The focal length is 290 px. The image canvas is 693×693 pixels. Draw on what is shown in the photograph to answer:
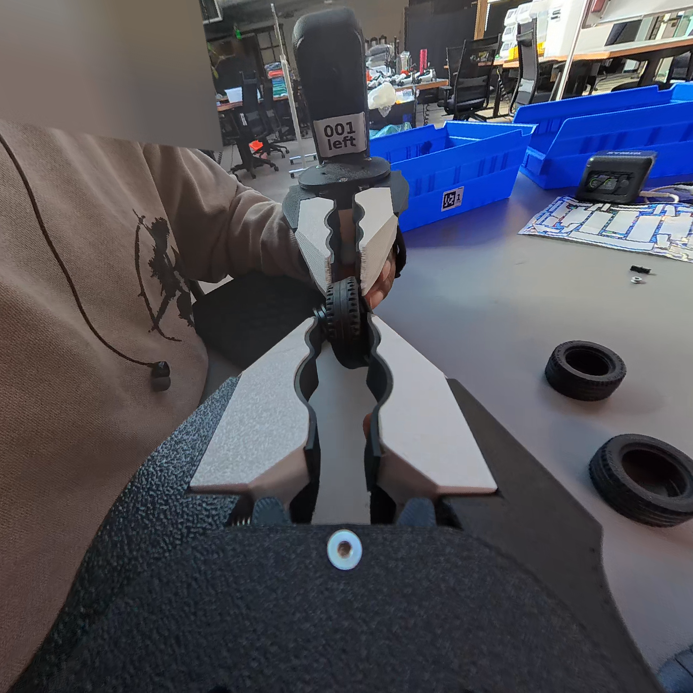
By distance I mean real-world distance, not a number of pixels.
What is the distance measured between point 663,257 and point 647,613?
0.36 m

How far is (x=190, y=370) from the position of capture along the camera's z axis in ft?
0.85

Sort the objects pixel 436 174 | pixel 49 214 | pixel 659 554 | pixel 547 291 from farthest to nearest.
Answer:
pixel 436 174
pixel 547 291
pixel 49 214
pixel 659 554

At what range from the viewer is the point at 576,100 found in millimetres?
575

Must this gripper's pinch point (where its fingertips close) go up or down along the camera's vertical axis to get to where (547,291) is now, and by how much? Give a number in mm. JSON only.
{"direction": "up", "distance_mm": 44}

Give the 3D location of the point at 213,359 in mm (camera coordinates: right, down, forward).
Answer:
(-137, 13, 300)

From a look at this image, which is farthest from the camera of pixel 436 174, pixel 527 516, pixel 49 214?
pixel 436 174

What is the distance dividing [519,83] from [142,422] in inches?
162.94

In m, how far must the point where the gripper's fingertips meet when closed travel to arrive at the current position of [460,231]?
0.37

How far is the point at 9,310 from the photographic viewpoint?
13.6 cm

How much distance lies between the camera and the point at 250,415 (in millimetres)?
80

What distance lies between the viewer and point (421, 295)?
1.098 ft

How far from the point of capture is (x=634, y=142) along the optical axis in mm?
454

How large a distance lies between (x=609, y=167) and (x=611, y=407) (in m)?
0.42

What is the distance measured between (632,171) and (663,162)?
0.462ft

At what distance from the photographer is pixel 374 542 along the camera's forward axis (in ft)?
0.17

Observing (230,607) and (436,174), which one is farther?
(436,174)

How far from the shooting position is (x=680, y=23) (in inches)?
126.15

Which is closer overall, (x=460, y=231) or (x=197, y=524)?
(x=197, y=524)

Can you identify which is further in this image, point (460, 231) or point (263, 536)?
point (460, 231)

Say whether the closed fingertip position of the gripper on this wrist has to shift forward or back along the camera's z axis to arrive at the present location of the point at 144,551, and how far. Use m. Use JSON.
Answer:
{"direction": "back", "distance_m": 0.100}

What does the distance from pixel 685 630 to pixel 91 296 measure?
1.139 feet

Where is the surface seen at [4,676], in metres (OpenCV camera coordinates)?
(-0.139, 0.134, 0.118)

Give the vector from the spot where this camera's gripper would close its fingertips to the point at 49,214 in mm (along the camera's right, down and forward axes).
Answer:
(-172, -62, 15)

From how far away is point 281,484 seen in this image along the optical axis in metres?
0.07

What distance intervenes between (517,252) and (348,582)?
1.395 feet

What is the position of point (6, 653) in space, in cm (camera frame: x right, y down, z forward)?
(-14.0, 12.7, 12.0)
